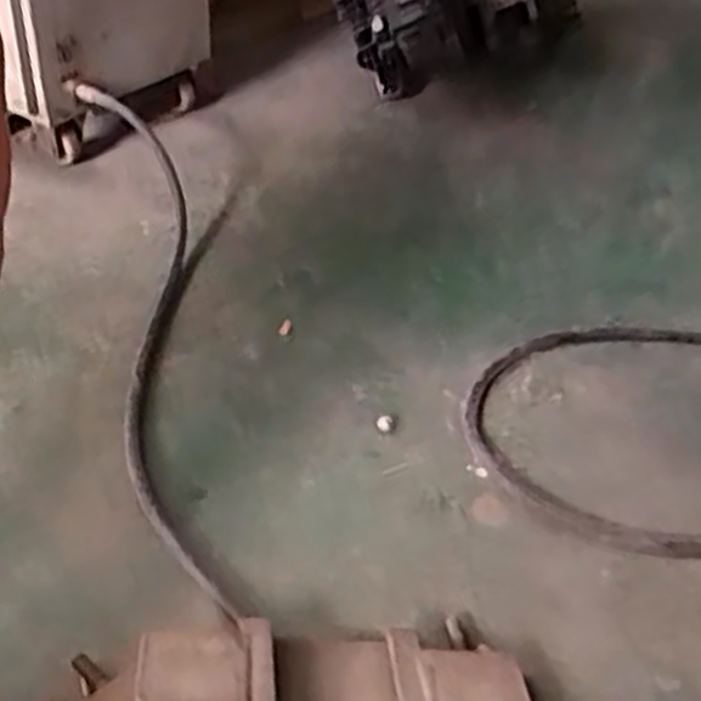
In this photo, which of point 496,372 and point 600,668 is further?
point 496,372

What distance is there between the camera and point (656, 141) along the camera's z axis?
5.679 ft

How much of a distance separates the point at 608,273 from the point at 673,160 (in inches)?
13.93

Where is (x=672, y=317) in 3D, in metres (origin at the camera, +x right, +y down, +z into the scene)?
(0.453, -0.046, 1.376)

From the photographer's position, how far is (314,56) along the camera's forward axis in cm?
183.2

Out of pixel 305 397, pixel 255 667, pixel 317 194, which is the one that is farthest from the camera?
pixel 317 194

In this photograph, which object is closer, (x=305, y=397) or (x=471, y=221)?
(x=305, y=397)

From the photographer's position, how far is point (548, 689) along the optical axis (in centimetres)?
89.5

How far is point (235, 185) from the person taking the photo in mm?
1560

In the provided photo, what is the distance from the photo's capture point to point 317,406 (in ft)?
3.859

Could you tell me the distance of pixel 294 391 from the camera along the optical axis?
1200 millimetres

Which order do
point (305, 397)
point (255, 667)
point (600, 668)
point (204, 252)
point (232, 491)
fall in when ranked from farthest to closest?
point (204, 252)
point (305, 397)
point (232, 491)
point (600, 668)
point (255, 667)

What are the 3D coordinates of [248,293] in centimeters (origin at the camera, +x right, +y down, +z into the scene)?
(-14.8, -8.3, 135.9)

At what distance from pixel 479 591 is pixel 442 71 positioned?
1.177m

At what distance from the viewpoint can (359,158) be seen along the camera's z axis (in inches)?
64.90

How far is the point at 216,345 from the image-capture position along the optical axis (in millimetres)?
1253

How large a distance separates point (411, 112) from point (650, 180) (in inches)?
17.69

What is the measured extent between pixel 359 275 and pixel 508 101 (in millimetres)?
609

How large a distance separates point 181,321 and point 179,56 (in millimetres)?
535

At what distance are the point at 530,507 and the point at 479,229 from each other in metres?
0.576

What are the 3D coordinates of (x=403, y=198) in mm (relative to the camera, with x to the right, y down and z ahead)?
(85, -246, 1543)

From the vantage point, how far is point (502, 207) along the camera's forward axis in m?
1.592

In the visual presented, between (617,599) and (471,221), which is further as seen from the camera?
(471,221)
